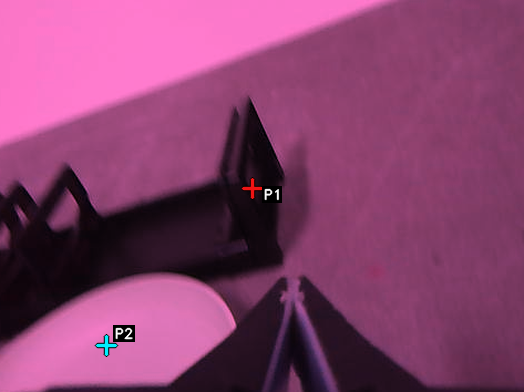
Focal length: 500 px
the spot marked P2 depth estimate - 349 mm.
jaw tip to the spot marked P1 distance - 213 mm.
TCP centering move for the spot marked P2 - Left 129 mm, down 153 mm.
